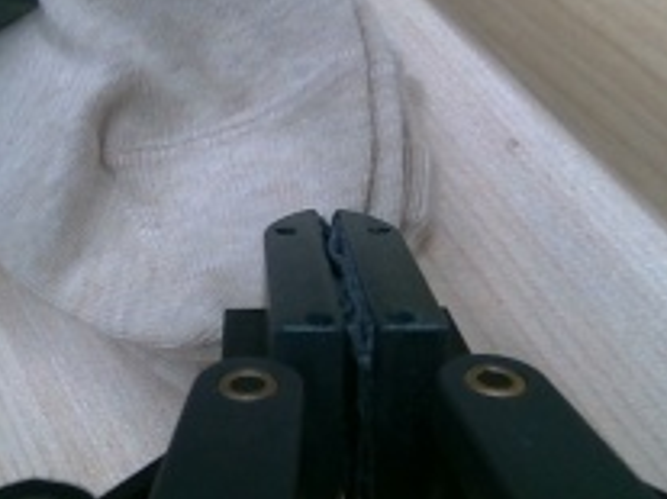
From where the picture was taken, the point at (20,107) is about 11 centimeters away.
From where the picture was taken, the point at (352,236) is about 8 centimeters away.
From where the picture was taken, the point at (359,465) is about 7 centimeters away.
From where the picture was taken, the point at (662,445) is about 12 centimeters away.
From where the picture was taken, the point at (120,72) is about 11 centimeters away.
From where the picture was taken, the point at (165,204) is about 11 centimeters away.
